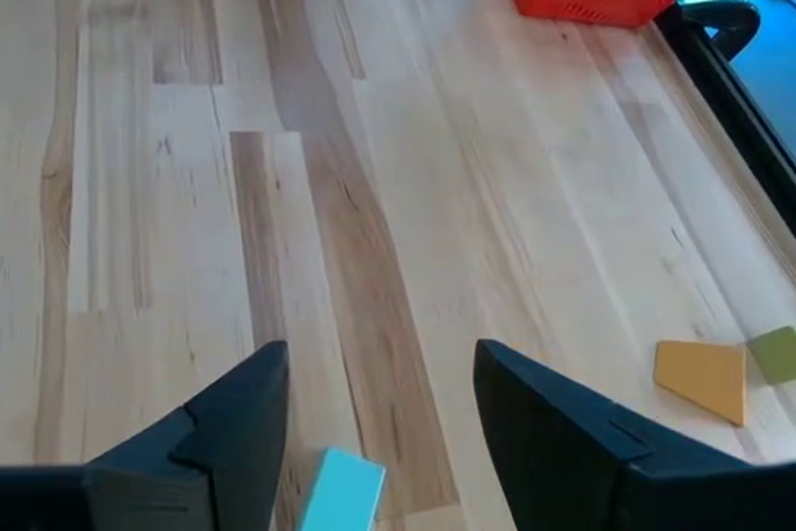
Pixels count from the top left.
<question>Would the hand remain short of the teal block at (338, 519) following a 10cm forward move along its axis?</question>
<answer>No.</answer>
<question>Where is the teal block at (338, 519) left-right relative to the gripper fingers, and how far (centimeters)?</question>
<answer>Left by 1.1cm.</answer>
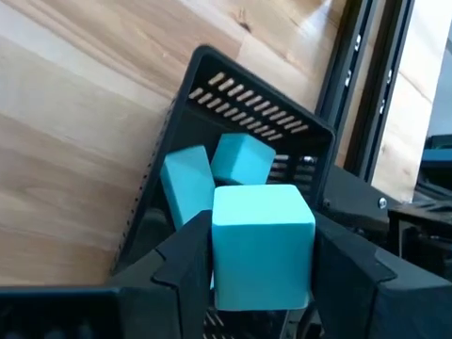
<question>Would the hand remain short of the teal cube at (242, 159) following a 7cm forward move along its axis?</question>
<answer>Yes.</answer>
<question>Where is the dark basket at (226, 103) left-right relative to the gripper fingers, and how far (centimeters)?</question>
<answer>Left by 1.4cm.</answer>
